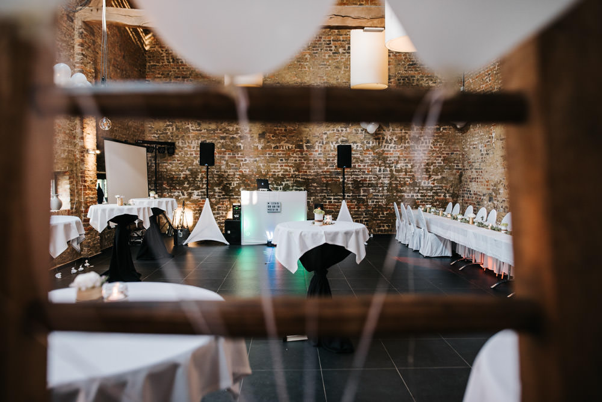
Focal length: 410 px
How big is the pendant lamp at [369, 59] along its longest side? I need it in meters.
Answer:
around 0.61m
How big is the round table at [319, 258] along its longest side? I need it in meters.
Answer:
around 1.30m
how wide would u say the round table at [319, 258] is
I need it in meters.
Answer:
Roughly 0.82m.
